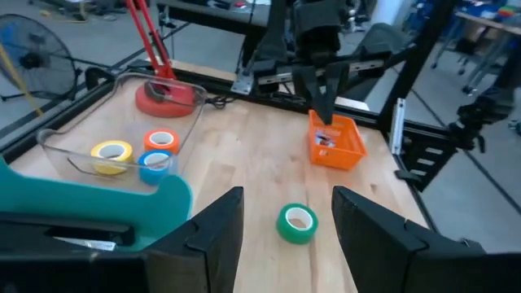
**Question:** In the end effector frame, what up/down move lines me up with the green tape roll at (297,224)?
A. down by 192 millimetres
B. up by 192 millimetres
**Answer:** A

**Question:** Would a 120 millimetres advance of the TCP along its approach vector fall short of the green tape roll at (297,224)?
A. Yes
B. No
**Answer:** A

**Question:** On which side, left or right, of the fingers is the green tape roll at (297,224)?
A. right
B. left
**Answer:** A

